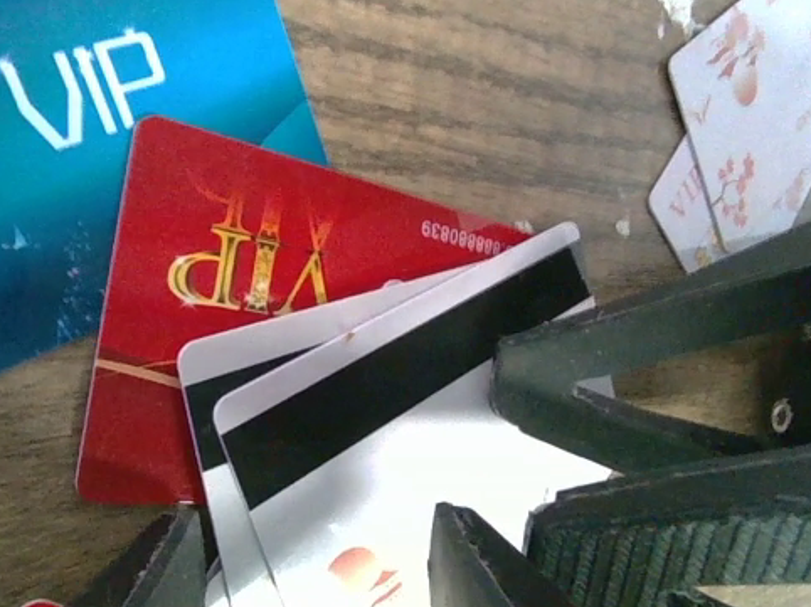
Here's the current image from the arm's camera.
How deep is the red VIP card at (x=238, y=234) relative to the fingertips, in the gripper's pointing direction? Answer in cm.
2.3
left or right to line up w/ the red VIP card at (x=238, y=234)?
left
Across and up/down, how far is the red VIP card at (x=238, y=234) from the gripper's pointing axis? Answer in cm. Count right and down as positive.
(-1.2, -4.0)
